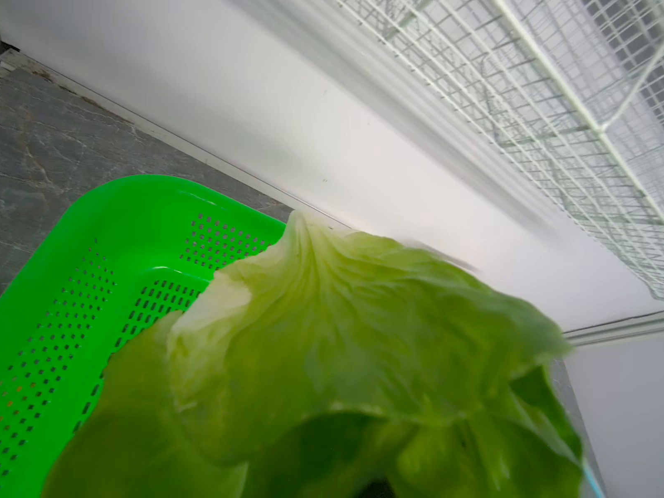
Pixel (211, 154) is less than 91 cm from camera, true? yes
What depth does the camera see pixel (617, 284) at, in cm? 57.6 cm
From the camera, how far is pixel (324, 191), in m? 0.448 m
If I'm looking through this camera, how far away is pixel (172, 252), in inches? 10.9 in
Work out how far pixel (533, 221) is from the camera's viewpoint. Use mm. 465 mm
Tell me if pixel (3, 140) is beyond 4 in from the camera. yes
